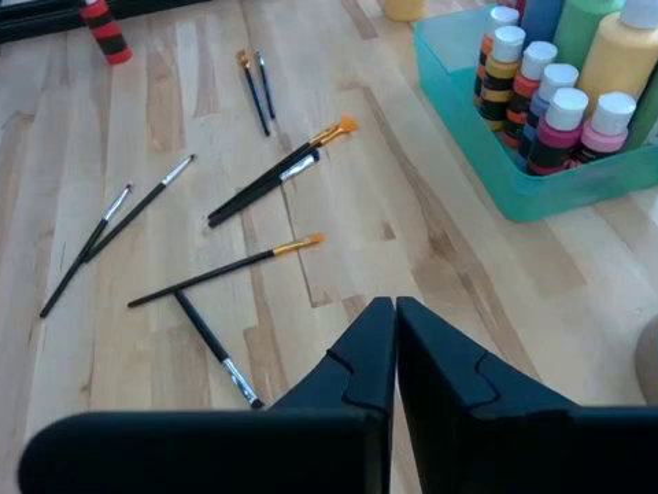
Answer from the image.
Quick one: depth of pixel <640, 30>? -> about 30.0 centimetres
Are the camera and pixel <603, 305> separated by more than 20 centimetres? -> yes
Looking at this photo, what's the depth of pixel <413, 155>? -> about 44.6 centimetres
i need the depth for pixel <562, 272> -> about 35.1 centimetres
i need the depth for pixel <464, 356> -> about 7.3 centimetres
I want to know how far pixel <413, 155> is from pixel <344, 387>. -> about 40.8 centimetres
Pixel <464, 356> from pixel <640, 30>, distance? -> about 34.9 centimetres
